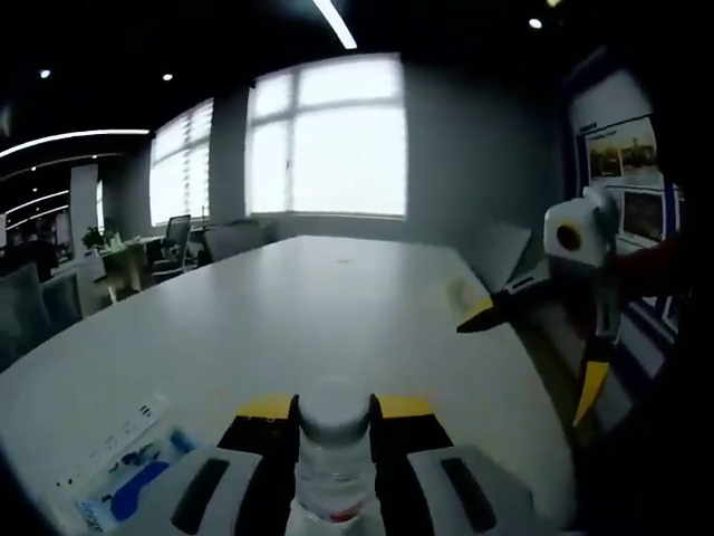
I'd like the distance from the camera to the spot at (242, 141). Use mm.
2222 mm

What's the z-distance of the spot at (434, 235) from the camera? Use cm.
189 cm

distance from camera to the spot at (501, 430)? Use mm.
215 mm

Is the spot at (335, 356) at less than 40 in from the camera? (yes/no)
yes

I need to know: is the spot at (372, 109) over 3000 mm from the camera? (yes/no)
no

